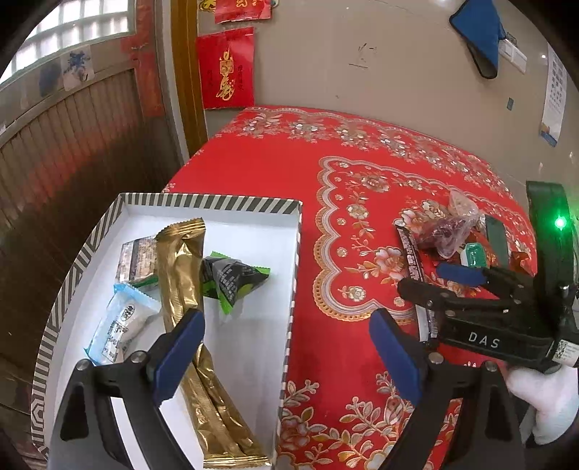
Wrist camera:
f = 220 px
Query: If I drew a straight line from the spot at (168, 211) to the spot at (231, 288), how long would it be in mm? Return JSON.
Result: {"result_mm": 141}
Query: Can you tell how much farther the camera is from the spot at (296, 193) than from the spot at (376, 399) in mm? Return JSON.
Result: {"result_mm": 144}
Query: Of the spot at (231, 288) and the spot at (168, 211), which one is farther from the camera? Return JSON.
Result: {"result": "spot at (168, 211)"}
